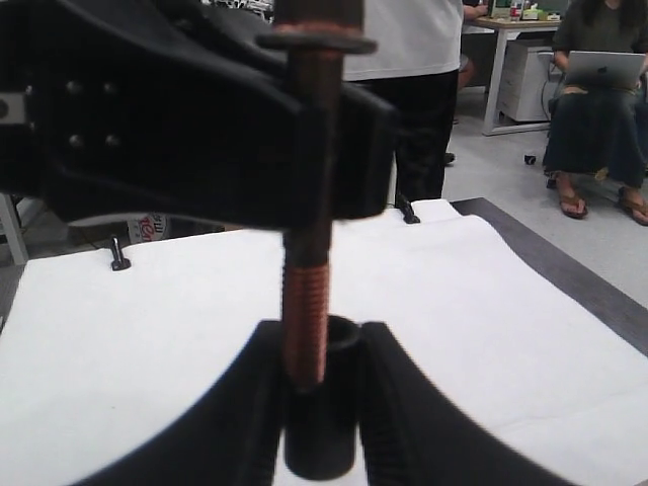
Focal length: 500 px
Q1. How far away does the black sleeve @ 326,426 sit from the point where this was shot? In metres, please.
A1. 0.11 m

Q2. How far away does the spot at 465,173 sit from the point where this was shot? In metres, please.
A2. 2.85 m

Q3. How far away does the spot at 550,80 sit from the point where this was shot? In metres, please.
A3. 3.27 m

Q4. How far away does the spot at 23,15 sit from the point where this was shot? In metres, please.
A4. 0.11 m

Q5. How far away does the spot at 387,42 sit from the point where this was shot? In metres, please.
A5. 1.29 m

